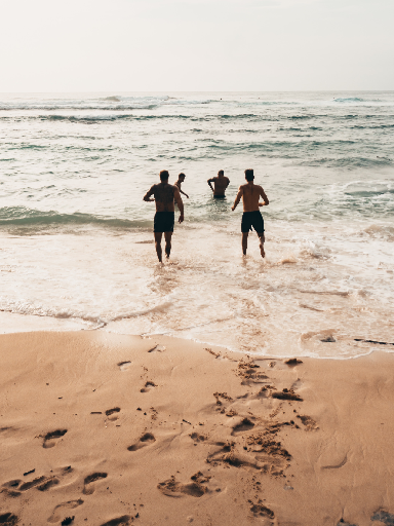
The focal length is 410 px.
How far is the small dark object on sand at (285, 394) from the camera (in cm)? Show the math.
Edges: (271, 396), (302, 399)
Actual size ≈ 27.6 cm
Size in the image = √((302 - 271)² + (399 - 396)²) = 31 px
Distance = focal length × actual size / size in the image = 410 × 27.6 / 31 = 365.0 cm
